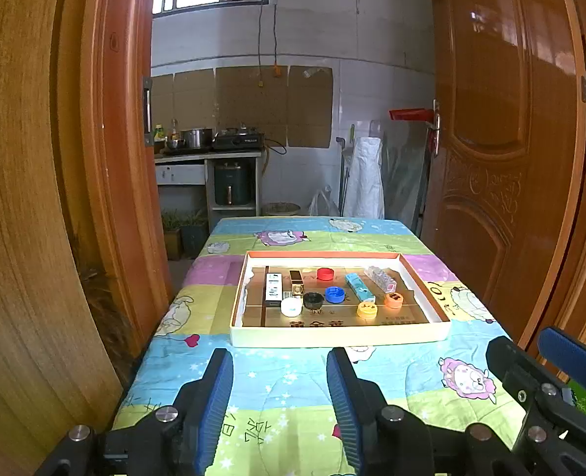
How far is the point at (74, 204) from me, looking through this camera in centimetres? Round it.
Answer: 28
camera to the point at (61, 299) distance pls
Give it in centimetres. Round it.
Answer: 21
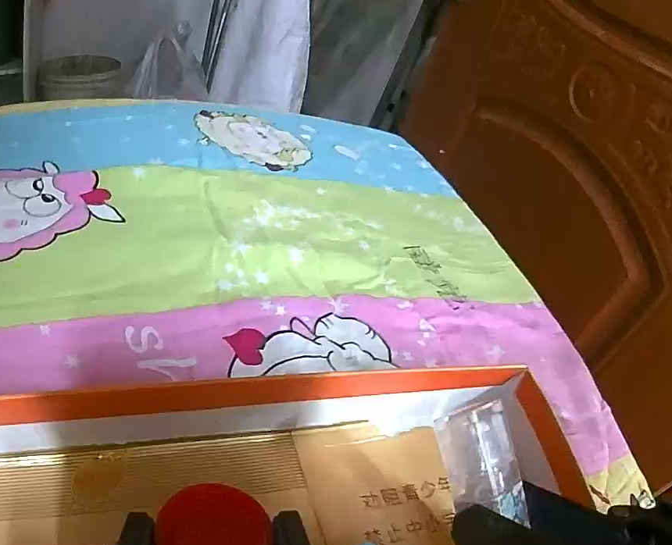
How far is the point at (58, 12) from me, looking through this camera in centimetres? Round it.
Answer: 134
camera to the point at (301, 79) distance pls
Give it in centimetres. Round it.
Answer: 125
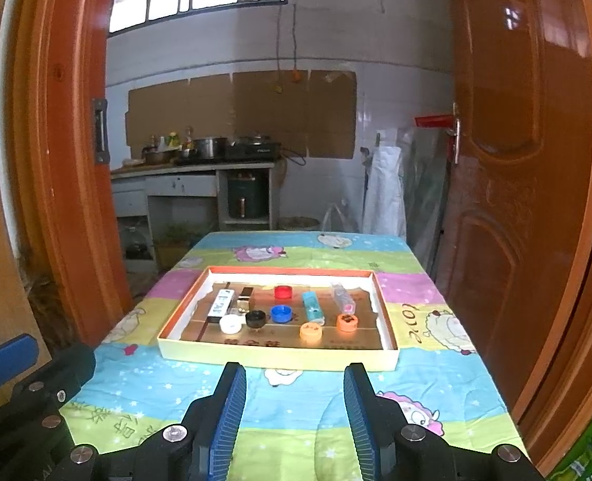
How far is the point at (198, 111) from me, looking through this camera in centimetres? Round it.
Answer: 226
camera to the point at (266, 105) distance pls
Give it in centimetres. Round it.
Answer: 223
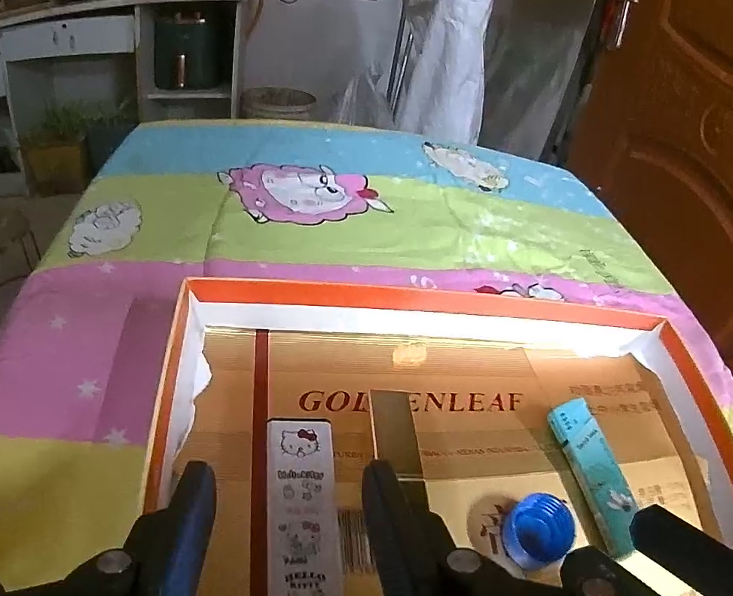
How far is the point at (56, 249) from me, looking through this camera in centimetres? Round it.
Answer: 25
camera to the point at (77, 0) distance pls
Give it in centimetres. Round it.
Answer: 104
